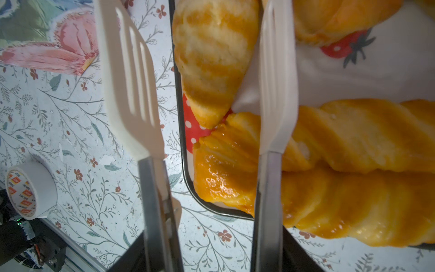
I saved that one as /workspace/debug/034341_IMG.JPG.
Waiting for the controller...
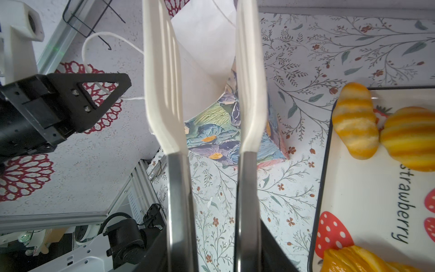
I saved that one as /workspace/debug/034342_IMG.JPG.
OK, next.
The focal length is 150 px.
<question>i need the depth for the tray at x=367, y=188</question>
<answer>Roughly 10.0 inches.</answer>
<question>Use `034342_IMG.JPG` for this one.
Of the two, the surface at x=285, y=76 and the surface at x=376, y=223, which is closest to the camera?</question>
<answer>The surface at x=376, y=223 is closer to the camera.</answer>
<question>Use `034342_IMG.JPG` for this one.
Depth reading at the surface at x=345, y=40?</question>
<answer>I'd say 13.8 inches.</answer>
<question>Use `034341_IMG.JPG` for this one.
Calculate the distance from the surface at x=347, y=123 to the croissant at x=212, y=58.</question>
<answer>Close to 3.9 inches.</answer>
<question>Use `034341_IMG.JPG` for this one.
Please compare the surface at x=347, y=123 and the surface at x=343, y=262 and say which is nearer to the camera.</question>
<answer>The nearer one is the surface at x=347, y=123.</answer>
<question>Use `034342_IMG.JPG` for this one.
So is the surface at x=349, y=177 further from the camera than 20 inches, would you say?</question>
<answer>No.</answer>
